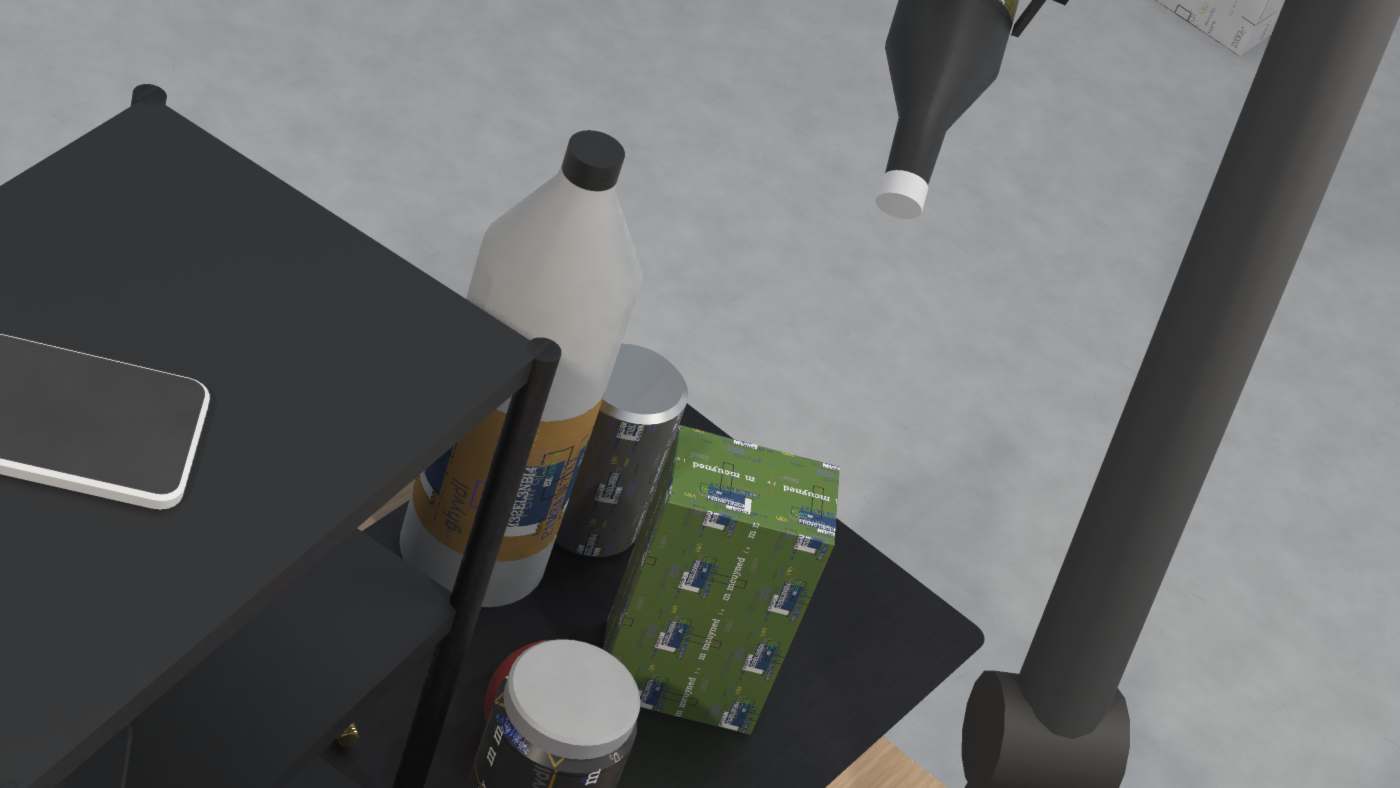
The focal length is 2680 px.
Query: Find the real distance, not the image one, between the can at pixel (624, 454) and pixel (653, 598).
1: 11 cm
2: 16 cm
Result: 1: 11 cm
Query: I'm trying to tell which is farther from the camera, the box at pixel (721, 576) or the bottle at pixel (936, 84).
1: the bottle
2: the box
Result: 1: the bottle
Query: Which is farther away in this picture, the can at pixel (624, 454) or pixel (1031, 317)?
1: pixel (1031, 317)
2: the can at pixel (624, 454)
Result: 1: pixel (1031, 317)
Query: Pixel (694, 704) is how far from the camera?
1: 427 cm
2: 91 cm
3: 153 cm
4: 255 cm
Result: 3: 153 cm
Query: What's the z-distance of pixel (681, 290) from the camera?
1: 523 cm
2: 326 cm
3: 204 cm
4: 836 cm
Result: 2: 326 cm
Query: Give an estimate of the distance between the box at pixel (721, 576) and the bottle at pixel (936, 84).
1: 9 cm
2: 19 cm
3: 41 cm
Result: 3: 41 cm
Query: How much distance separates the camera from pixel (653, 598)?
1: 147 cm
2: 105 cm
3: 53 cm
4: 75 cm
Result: 1: 147 cm
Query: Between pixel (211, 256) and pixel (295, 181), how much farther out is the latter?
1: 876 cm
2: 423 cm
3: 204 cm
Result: 3: 204 cm
